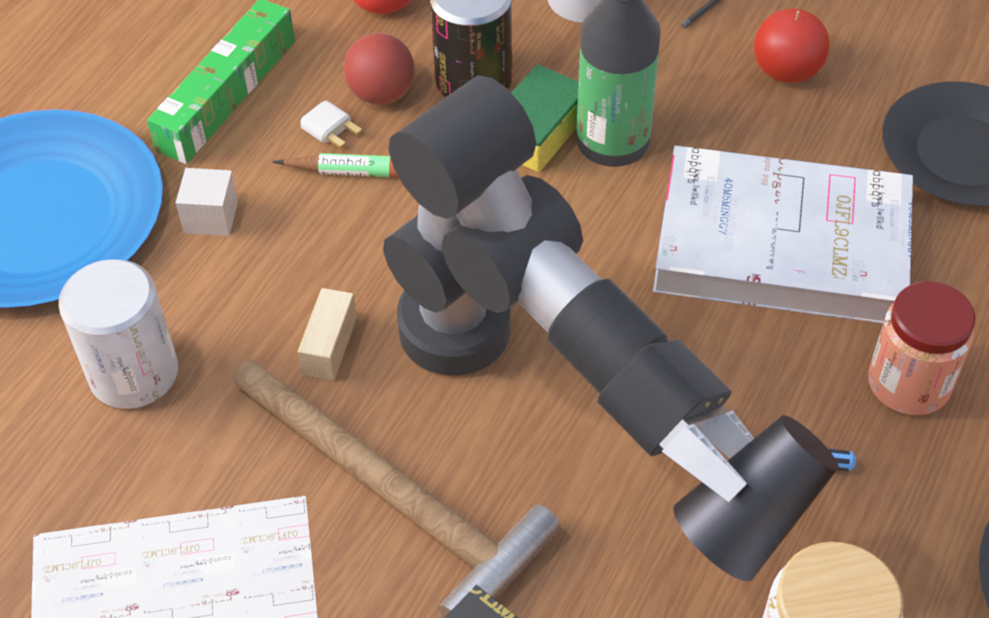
Check whether the distance from the camera to the ball at <378, 69> exceeds 0.9 m. (yes/no)
Answer: Yes.
what depth is the plug at <328, 123> at
Measure in m. A rough figure will do.
Answer: 1.4
Please determine how far apart the plug at <328, 123> and the can at <119, 333> are. Measure in m. A rough figure will do.
Answer: 0.3
How far back is point <854, 73> relative to the can at <119, 333>, as seen by the camera (m)? A rough figure will do.
Answer: 0.3
